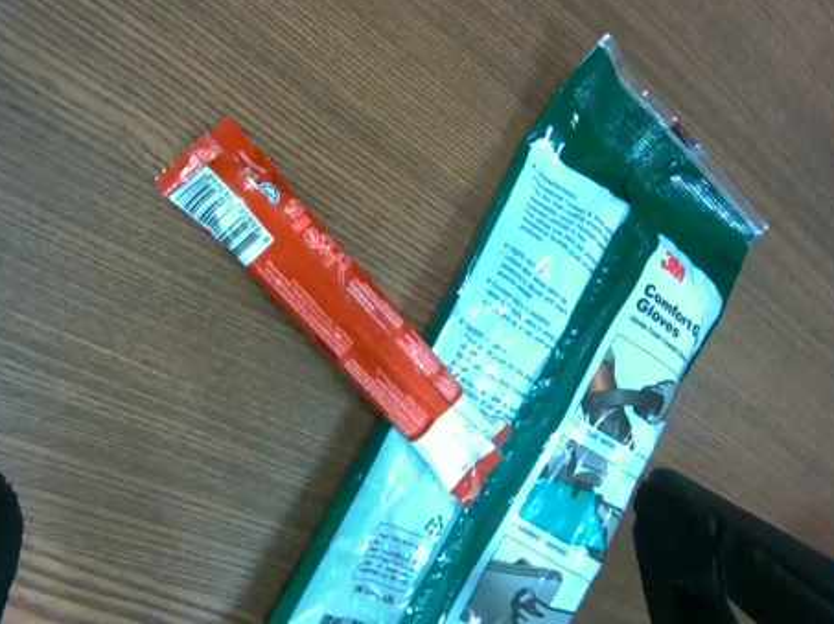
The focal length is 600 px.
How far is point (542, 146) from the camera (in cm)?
23.0
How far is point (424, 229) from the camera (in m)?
0.225
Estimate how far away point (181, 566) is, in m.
0.205
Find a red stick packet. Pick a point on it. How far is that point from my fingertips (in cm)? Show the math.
Where the fingertips would meet: at (325, 505), depth ≈ 9.5 cm
Red stick packet: at (221, 183), depth ≈ 19.3 cm
Ahead = object depth - fingertip depth = 19.3 - 9.5 = 9.8 cm
Right of the fingertips ≈ -3.5 cm
Down from the fingertips ≈ -6.9 cm
Total distance = sqrt(ahead^2 + right^2 + down^2) = sqrt(9.8^2 + (-3.5)^2 + (-6.9)^2) = 12.5 cm
